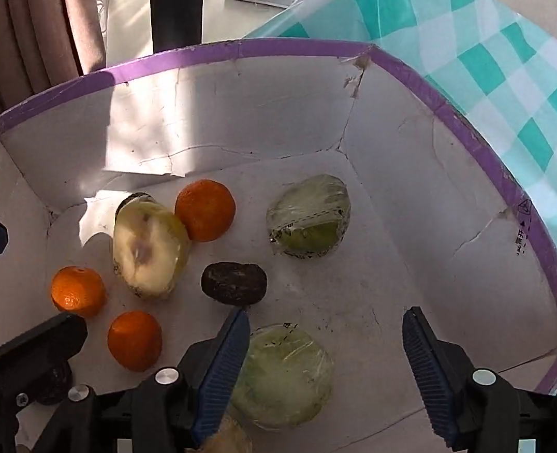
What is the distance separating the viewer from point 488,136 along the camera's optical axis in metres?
0.27

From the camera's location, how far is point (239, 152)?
0.918 feet

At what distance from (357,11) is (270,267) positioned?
0.24m

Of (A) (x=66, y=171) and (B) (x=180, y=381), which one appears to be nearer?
(B) (x=180, y=381)

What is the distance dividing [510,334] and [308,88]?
230mm

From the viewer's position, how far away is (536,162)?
27.7 centimetres

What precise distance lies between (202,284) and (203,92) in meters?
0.14

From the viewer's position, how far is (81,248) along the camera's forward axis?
23.5cm

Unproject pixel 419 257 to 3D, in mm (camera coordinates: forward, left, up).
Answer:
(230, -108, -24)

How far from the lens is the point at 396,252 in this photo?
0.808 ft

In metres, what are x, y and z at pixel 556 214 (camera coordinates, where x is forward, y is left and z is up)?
(0.279, -0.333, 0.019)

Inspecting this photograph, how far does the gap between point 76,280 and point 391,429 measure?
236mm

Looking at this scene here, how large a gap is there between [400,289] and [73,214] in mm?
291

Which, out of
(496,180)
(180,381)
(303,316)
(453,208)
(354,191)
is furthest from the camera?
(354,191)

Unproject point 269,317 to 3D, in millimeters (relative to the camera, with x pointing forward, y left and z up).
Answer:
(216, 7, -63)

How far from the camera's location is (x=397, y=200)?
0.24 metres

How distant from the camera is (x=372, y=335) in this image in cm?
21.0

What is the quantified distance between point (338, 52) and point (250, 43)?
6.6 centimetres

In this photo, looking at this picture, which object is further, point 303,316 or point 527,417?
point 303,316

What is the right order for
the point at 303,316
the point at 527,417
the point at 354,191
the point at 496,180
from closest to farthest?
the point at 527,417 < the point at 496,180 < the point at 303,316 < the point at 354,191

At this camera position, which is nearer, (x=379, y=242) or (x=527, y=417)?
(x=527, y=417)

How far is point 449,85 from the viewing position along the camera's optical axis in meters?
0.28

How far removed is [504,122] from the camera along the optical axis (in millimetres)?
282
